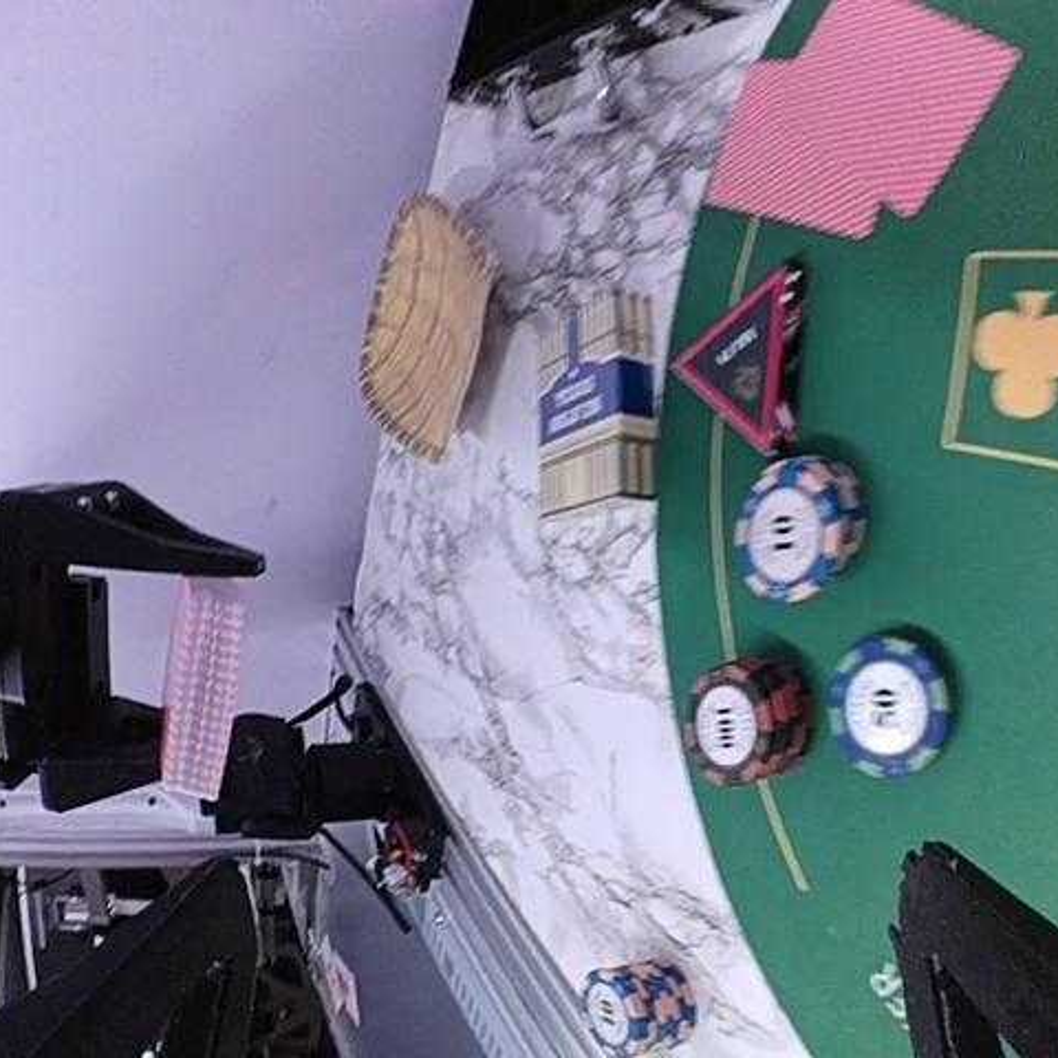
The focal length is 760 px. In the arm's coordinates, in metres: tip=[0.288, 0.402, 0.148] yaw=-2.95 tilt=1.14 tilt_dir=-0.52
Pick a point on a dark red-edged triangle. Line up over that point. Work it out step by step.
Dark red-edged triangle: at (750, 340)
Where the gripper would land: (1026, 774)
Offset right in the picture ≈ -0.079 m
Offset up in the picture ≈ 0.138 m
Picture right, in the arm's axes = (cos(yaw), sin(yaw)) = (cos(-2.95), sin(-2.95)) = (-0.982, -0.190)
Picture up, in the arm's axes = (-sin(yaw), cos(yaw)) = (0.190, -0.982)
Move = offset right × picture right + offset up × picture up = -0.079 × (-0.982, -0.190) + 0.138 × (0.190, -0.982) = (0.104, -0.121) m
Target = tip + move = (0.288, 0.402) + (0.104, -0.121) = (0.392, 0.281) m
Length of the move = √(0.104² + (-0.121)²) = 0.160 m
Lined up before the move (within 0.02 m)? 0.160 ≥ 0.02, so no
